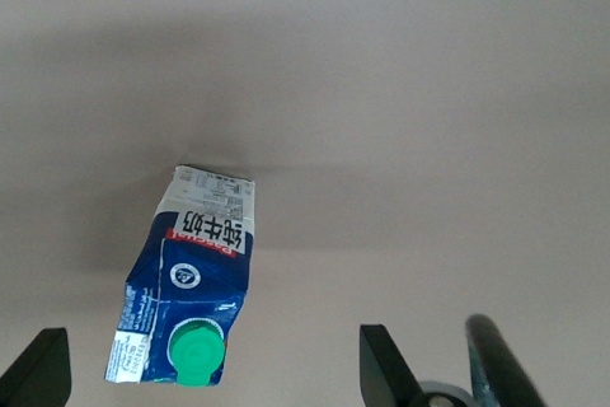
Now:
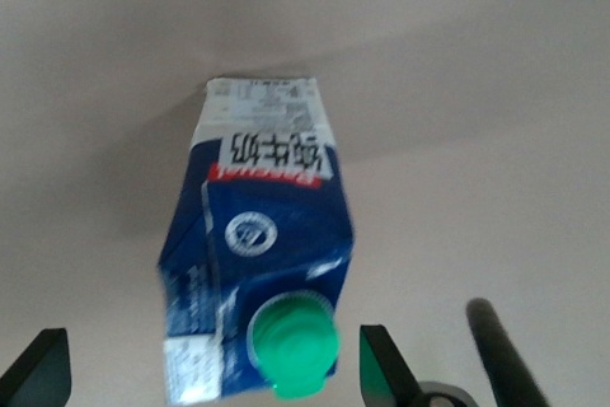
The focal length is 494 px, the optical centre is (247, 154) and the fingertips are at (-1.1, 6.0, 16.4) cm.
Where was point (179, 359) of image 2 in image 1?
[122, 347]
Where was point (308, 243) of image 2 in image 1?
[218, 289]
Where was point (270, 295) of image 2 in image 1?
[188, 316]
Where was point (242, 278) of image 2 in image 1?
[173, 301]
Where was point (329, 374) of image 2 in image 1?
[213, 376]
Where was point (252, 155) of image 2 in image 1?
[196, 228]
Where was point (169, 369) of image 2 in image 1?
[114, 353]
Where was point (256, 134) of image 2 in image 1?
[202, 214]
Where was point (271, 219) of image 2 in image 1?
[198, 270]
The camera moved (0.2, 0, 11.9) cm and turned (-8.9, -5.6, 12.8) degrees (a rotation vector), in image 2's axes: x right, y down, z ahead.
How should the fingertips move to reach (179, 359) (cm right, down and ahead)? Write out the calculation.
Match in image 1: (122, 347)
Lens distortion: small
Corrected for the turn = (122, 347) rotated by (8.9, 5.6, -12.8) degrees = (211, 277)
Disparity in y = 277 - 359 = -82 px
Pixels from centre = 277 - 154 = 123 px
Depth = (focal length * move down - pixels from centre * move ahead) / disparity = (494 * 0 - 123 * 11.9) / (-82) = (0 - 1463.7) / (-82) = -1463.7 / (-82) = 17.9 cm
Right of the camera = (x - centre x) * depth / focal length = (179 - 247) * 17.9 / 494 = -2.5 cm
Down from the camera = (y - centre y) * depth / focal length = (359 - 154) * 17.9 / 494 = 7.4 cm
Offset = (right, down, depth) - fingertips = (-2.5, 7.4, 17.9) - (-1.1, 6.0, 16.4) = (-1.4, 1.4, 1.5) cm
Between the fingers? maybe
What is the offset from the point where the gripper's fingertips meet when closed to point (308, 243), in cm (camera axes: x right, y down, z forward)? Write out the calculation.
Match in image 1: (218, 289)
Lens distortion: small
Corrected for the turn = (218, 289) rotated by (8.9, 5.6, -12.8) degrees = (288, 208)
Disparity in y = 208 - 243 = -35 px
Pixels from centre = 208 - 154 = 54 px
Depth = (focal length * move down - pixels from centre * move ahead) / disparity = (494 * 0 - 54 * 11.9) / (-35) = (0 - 642.6) / (-35) = -642.6 / (-35) = 18.4 cm
Right of the camera = (x - centre x) * depth / focal length = (308 - 247) * 18.4 / 494 = 2.3 cm
Down from the camera = (y - centre y) * depth / focal length = (243 - 154) * 18.4 / 494 = 3.3 cm
Offset = (right, down, depth) - fingertips = (2.3, 3.3, 18.4) - (-1.1, 6.0, 16.4) = (3.4, -2.7, 2.0) cm
Between the fingers? no
